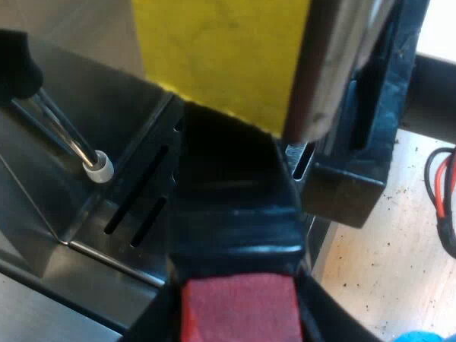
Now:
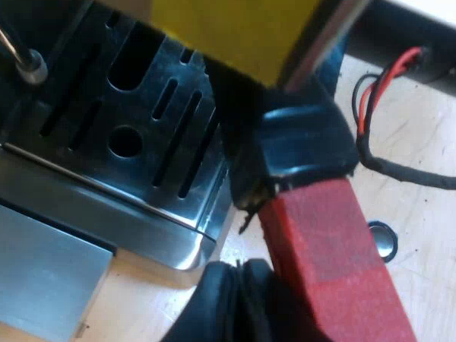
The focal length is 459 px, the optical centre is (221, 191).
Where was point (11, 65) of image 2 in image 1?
[80, 166]
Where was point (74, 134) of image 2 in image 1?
[137, 231]
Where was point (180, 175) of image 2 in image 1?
hidden
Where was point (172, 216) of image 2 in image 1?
hidden
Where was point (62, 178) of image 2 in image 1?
[122, 275]
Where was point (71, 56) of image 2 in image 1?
[140, 158]
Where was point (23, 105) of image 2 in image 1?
[91, 204]
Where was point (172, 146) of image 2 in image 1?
hidden
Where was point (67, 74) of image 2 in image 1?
[135, 175]
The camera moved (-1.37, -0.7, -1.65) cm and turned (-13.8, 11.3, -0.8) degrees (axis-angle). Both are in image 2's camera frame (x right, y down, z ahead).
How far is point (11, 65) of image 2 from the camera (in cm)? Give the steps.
Same point in image 1: (80, 166)
Lens distortion: small
Corrected for the turn = (80, 166) rotated by (13.8, -11.3, 0.8) degrees = (-36, 40)
Disparity in x = -36 - 11 = -47 px
Pixels from centre = -36 - 221 = -257 px
Depth = (focal length · move right - pixels from centre · move ahead) / disparity = (459 · (-1.37) - (-257) · (-1.65)) / (-47) = (-628.83 - 424.05) / (-47) = -1052.88 / (-47) = 22.4 cm
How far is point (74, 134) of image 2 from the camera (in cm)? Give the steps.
Same point in image 1: (137, 231)
Lens distortion: small
Corrected for the turn = (137, 231) rotated by (13.8, -11.3, 0.8) degrees = (37, 117)
Disparity in x = 37 - 74 = -37 px
Pixels from centre = 37 - 221 = -184 px
Depth = (focal length · move right - pixels from centre · move ahead) / disparity = (459 · (-1.37) - (-184) · (-1.65)) / (-37) = (-628.83 - 303.6) / (-37) = -932.43 / (-37) = 25.2 cm
